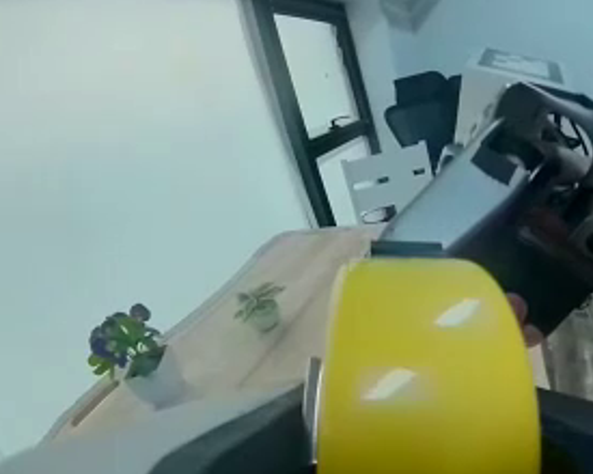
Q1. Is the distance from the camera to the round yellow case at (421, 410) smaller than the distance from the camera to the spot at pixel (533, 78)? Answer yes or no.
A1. Yes

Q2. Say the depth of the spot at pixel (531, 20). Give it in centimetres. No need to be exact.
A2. 185 centimetres

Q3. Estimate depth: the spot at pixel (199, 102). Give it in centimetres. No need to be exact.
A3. 124 centimetres

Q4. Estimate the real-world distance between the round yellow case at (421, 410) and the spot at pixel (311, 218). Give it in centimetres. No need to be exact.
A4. 167 centimetres

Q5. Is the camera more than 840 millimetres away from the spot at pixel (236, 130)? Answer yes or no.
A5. Yes

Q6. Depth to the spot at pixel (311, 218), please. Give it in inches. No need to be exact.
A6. 68 inches

